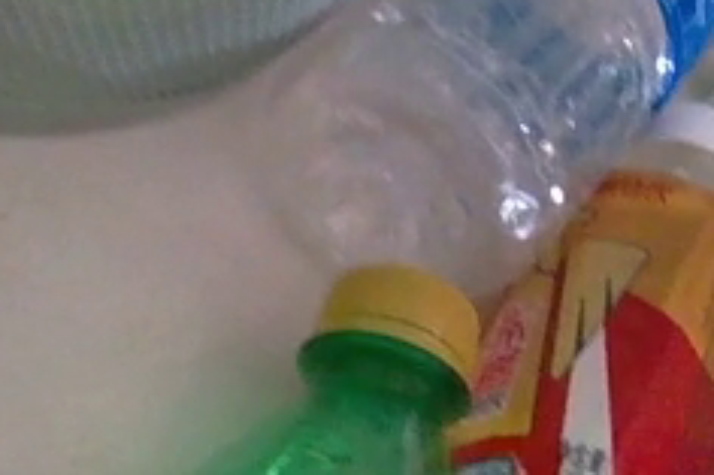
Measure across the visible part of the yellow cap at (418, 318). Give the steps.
Actual size ≈ 2.7 cm
Opposite edges: (333, 287), (477, 340)
Size in the image = √((477 − 333)² + (340 − 287)²) = 153 px
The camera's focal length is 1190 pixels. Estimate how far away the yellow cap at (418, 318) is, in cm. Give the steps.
Distance = focal length × actual size ÷ size in the image = 1190 × 2.7 ÷ 153 = 21.0 cm
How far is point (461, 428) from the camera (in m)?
0.204
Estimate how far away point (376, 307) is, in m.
0.208
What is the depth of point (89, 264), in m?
0.228
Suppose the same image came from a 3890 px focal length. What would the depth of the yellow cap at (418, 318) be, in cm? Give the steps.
Distance = focal length × actual size ÷ size in the image = 3890 × 2.7 ÷ 153 = 68.6 cm
